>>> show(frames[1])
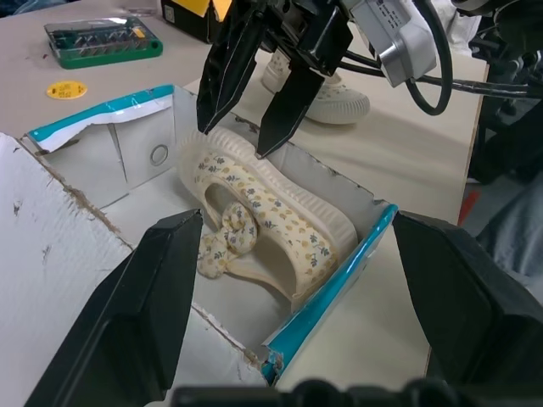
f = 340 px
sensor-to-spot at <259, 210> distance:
23 cm
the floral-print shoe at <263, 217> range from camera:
23 cm
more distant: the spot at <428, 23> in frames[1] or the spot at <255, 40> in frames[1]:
The spot at <255, 40> in frames[1]
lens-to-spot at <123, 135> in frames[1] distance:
27 cm
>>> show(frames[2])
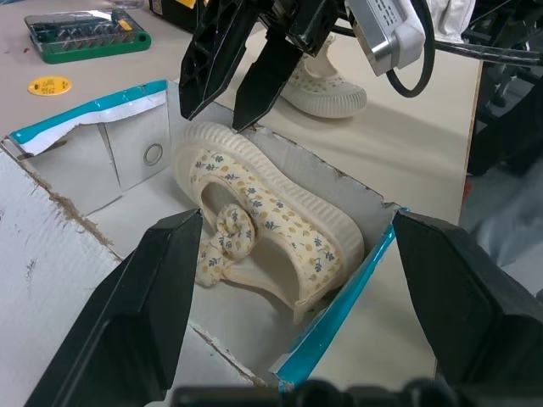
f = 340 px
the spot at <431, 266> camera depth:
8 cm
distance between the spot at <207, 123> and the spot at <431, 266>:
20 cm
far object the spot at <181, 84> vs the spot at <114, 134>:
The spot at <114, 134>
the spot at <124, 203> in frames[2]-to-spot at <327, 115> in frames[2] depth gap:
13 cm
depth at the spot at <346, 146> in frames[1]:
40 cm
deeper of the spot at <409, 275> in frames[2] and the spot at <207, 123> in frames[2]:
The spot at <207, 123> in frames[2]
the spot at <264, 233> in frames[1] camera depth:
23 cm
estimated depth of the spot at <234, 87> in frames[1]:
21 cm
